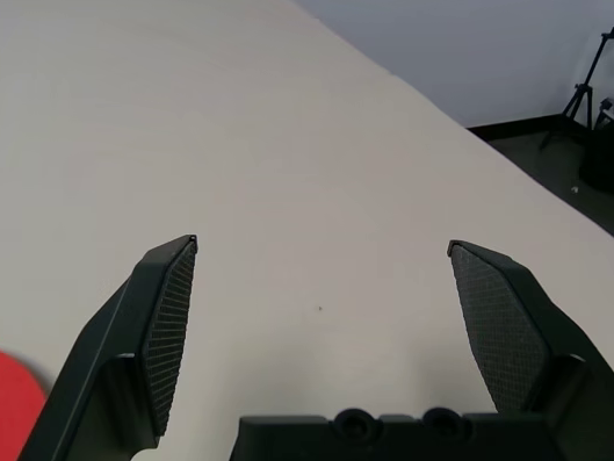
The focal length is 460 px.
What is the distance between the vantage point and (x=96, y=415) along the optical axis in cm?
7.6

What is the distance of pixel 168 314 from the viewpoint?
0.333 feet

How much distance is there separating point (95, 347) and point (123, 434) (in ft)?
0.062

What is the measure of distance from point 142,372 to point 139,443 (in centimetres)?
1.9

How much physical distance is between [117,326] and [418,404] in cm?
15.7

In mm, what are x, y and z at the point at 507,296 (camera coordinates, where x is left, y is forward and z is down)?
(-44, 100, 15)

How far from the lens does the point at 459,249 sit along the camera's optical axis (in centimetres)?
13.0

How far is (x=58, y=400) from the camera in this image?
7.3cm

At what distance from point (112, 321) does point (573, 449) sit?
0.296 ft

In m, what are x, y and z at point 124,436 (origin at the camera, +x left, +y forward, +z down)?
(0.035, 0.088, 0.040)

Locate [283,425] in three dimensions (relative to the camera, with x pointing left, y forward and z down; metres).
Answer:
(0.003, 0.064, 0.027)

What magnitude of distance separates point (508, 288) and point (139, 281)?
0.266 ft

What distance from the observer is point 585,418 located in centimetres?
8.1

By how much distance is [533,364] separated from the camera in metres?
0.088

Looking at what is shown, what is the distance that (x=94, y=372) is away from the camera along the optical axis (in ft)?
0.255

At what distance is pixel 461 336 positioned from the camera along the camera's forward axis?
232 millimetres

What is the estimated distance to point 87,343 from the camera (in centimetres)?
8.4
